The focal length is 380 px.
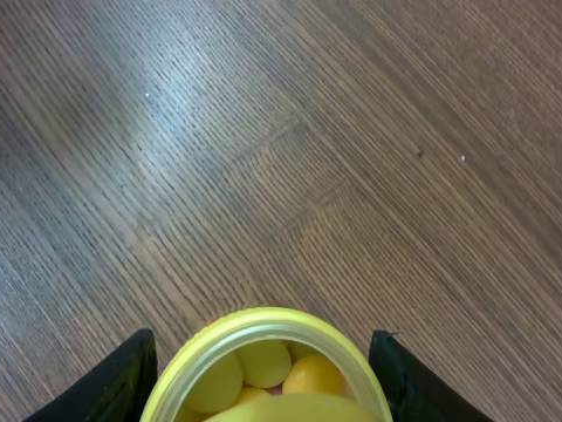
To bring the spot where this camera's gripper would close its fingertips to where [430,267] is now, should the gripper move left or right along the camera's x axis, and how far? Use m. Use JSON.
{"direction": "right", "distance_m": 0.069}

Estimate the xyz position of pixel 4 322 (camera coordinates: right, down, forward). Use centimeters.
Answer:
(-10.7, 4.3, 14.1)

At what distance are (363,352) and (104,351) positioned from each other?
0.338 ft

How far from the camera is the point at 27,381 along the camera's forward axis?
139 mm

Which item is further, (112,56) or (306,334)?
(112,56)

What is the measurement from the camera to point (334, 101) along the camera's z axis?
17.7 cm

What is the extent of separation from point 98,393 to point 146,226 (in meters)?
0.099

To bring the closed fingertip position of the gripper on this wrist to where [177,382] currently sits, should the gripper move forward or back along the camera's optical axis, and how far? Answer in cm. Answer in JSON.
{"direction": "back", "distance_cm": 2.6}

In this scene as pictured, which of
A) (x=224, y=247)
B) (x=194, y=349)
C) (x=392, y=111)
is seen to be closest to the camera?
(x=194, y=349)

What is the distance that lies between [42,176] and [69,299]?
0.173 feet

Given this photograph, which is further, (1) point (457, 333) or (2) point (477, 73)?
(2) point (477, 73)

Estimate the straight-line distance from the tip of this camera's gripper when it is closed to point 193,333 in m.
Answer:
0.064

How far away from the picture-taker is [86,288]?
148 mm

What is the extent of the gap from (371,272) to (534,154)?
0.101 m

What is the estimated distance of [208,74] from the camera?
172 mm

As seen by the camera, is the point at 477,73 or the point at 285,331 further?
the point at 477,73

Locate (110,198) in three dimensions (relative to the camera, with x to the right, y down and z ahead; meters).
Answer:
(-0.071, -0.005, 0.156)

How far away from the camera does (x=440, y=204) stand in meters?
0.174

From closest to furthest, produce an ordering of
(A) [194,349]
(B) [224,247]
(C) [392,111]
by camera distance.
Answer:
(A) [194,349] → (B) [224,247] → (C) [392,111]

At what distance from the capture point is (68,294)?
147 millimetres

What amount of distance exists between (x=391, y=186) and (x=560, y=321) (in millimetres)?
94

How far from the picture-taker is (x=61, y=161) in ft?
0.512

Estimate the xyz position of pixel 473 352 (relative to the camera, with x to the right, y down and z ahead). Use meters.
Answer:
(0.081, 0.059, 0.163)

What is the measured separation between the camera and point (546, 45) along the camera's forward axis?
0.199 meters

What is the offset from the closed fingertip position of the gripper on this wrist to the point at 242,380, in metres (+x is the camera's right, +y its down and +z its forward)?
(-0.004, 0.000, -0.017)

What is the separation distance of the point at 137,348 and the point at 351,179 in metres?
0.119

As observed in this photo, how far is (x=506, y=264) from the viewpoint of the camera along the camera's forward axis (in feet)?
0.565
